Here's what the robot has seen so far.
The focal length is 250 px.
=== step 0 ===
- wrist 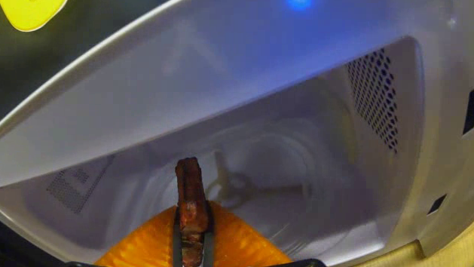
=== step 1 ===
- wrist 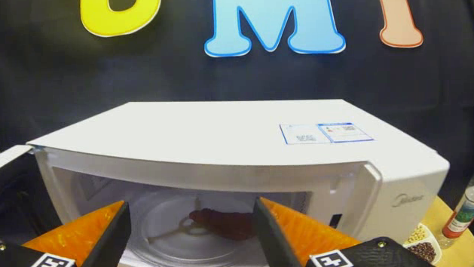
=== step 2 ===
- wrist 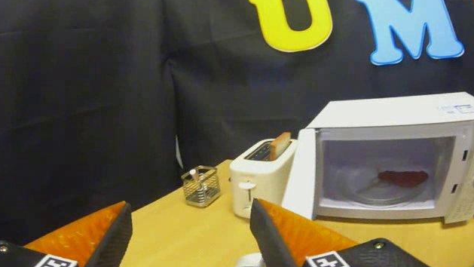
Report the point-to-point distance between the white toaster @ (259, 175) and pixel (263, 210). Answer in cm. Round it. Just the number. 34
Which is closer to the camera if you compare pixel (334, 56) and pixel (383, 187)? pixel (383, 187)
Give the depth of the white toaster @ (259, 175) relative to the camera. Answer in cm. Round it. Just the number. 47
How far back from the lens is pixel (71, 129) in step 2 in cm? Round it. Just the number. 71
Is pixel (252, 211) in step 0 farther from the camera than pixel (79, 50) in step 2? No
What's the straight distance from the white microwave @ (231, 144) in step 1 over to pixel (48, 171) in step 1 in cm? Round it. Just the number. 17
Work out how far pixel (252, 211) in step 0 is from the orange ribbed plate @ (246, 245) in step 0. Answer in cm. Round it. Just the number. 12
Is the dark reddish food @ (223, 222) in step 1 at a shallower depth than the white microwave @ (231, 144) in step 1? No
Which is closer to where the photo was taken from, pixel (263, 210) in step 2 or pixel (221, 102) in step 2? pixel (263, 210) in step 2
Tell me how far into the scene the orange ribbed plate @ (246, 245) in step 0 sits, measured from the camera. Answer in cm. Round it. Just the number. 10
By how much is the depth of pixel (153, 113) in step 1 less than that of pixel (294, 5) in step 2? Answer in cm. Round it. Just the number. 46
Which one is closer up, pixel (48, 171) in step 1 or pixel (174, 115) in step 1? pixel (48, 171) in step 1
